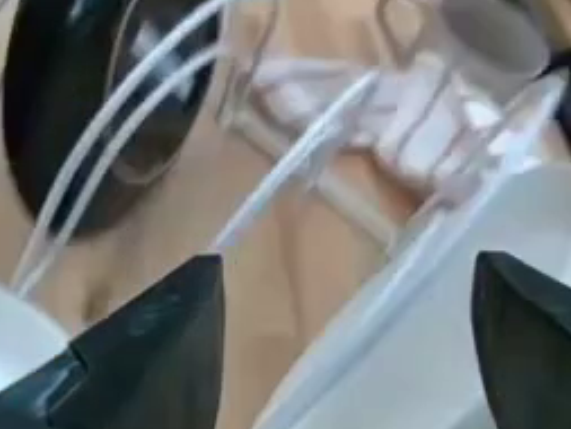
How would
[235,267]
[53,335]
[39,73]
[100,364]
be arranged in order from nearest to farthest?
1. [100,364]
2. [39,73]
3. [53,335]
4. [235,267]

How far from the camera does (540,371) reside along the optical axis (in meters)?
0.09

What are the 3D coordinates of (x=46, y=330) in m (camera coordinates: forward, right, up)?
(0.371, -0.120, -0.057)

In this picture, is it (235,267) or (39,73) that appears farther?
(235,267)

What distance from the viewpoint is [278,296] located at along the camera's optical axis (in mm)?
470

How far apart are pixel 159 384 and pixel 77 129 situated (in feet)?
0.89

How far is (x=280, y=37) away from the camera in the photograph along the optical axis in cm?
60.6

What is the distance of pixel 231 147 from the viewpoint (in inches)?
20.62

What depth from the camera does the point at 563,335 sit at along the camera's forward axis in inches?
3.29

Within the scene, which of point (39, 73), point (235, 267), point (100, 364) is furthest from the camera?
point (235, 267)

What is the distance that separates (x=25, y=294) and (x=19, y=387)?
36.0cm

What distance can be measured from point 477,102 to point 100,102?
31.2 centimetres

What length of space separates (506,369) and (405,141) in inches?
17.78

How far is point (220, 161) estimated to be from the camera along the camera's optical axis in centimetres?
51.3

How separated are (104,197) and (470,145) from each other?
27.5cm

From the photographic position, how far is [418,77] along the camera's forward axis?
563mm

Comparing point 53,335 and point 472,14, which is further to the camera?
point 472,14

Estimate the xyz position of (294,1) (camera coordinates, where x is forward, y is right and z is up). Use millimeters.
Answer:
(640, 8, 190)

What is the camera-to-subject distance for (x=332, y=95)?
21.95 inches

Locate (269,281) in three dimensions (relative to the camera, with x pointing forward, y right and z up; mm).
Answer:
(474, -10, -41)

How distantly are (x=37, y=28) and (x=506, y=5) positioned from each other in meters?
0.43

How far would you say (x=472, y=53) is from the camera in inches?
21.58
